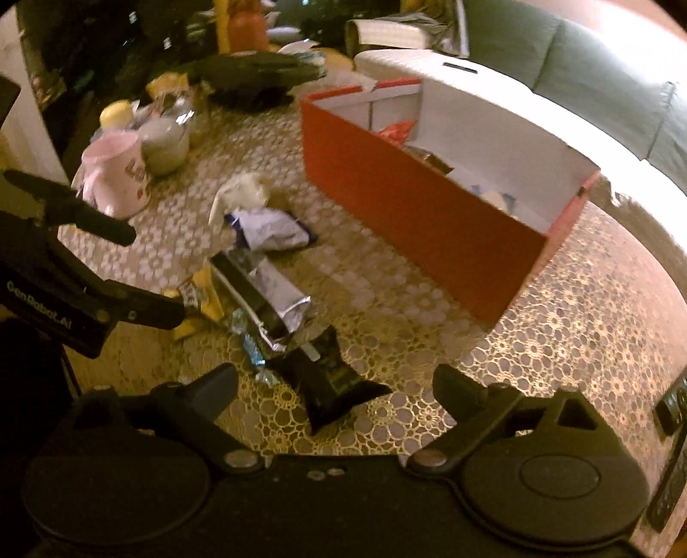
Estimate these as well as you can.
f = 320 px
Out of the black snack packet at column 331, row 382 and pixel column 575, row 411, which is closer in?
pixel column 575, row 411

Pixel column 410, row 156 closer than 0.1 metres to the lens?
no

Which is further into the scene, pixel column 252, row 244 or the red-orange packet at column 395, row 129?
the red-orange packet at column 395, row 129

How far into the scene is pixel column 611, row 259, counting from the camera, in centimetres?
30.9 centimetres

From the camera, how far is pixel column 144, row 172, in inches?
13.4 inches

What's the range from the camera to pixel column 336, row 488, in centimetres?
4.9 centimetres

